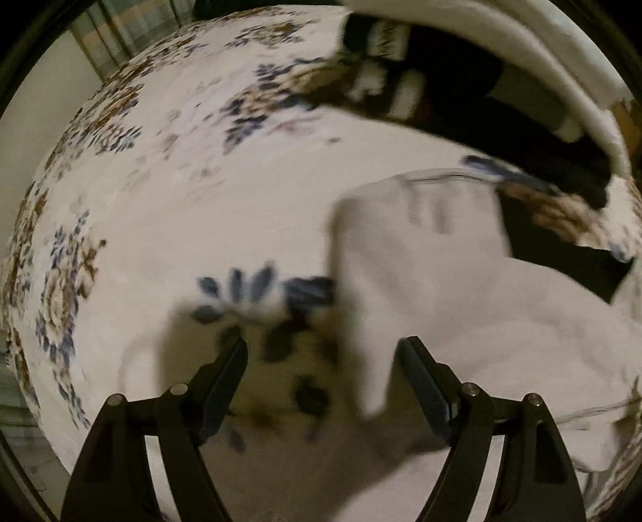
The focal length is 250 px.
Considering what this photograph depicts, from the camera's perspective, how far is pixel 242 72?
0.776ft

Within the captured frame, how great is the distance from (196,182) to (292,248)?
109 millimetres

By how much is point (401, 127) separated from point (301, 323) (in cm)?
17.7

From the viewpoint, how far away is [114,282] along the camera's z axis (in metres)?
0.154

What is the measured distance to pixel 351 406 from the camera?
11.9 cm

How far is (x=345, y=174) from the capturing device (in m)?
0.162

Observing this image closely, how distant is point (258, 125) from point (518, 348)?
26.3 cm

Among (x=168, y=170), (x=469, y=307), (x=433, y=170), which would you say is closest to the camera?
(x=469, y=307)

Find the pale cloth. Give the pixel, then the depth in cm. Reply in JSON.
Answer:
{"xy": [421, 249], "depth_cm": 12.5}

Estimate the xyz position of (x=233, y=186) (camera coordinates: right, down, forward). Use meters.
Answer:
(-0.067, -0.065, 0.168)

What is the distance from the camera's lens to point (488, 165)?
157mm

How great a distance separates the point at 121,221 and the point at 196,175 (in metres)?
0.093

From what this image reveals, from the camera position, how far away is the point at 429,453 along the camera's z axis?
0.339 ft

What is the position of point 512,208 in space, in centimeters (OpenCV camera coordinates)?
(13.8, -4.7, 13.5)

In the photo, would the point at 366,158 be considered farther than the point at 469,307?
Yes

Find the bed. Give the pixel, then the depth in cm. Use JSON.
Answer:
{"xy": [169, 173], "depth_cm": 18.4}

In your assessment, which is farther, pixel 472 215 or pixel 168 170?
pixel 168 170

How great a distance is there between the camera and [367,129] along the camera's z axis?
6.97 inches

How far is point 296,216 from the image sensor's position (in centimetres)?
15.5
